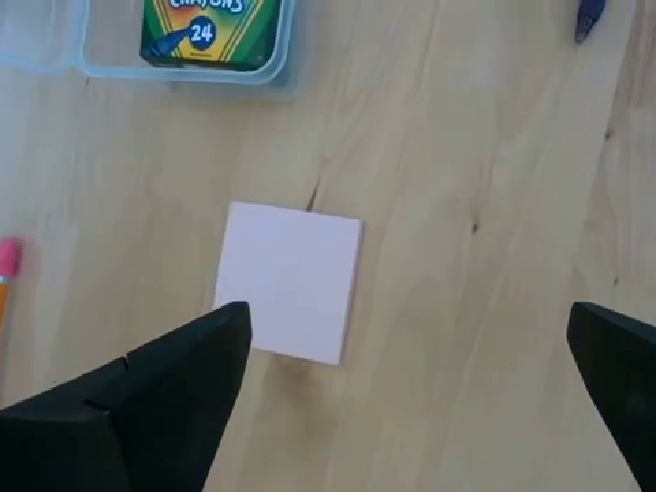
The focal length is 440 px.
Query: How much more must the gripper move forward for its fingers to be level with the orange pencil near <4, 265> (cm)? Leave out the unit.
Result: 16.2
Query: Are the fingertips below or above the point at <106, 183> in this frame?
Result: Below
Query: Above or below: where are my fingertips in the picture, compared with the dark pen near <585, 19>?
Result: Below
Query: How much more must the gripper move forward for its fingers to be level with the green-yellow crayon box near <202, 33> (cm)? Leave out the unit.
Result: 15.0
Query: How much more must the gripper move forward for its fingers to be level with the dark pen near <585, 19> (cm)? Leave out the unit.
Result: 14.4
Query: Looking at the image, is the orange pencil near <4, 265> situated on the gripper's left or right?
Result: left
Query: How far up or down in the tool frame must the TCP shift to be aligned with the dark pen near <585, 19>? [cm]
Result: up by 8.9
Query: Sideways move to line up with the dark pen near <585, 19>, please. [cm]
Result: right by 9.7
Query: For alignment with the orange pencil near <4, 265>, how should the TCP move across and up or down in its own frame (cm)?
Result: left by 24.1; down by 4.9
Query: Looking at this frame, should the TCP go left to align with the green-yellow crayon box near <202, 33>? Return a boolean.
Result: True
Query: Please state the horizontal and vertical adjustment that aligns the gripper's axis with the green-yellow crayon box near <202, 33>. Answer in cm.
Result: left by 9.3; up by 8.3
